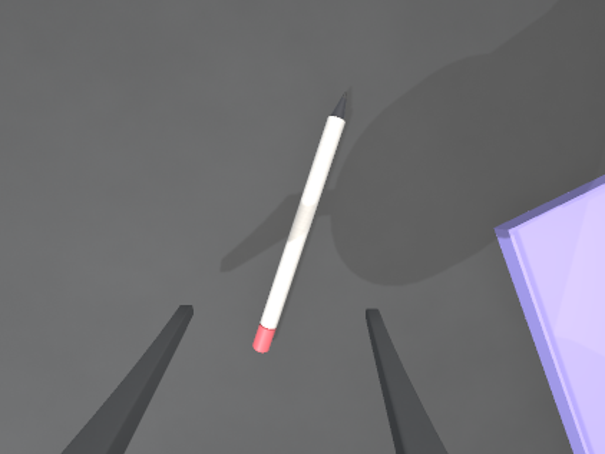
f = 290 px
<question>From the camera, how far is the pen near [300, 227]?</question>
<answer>Around 15.3 centimetres.</answer>
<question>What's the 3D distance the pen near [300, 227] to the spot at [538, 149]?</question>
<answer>My estimate is 14.8 centimetres.</answer>
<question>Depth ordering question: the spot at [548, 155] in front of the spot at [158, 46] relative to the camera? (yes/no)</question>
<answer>No.</answer>
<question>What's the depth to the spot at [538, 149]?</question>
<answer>Roughly 17.4 centimetres.</answer>
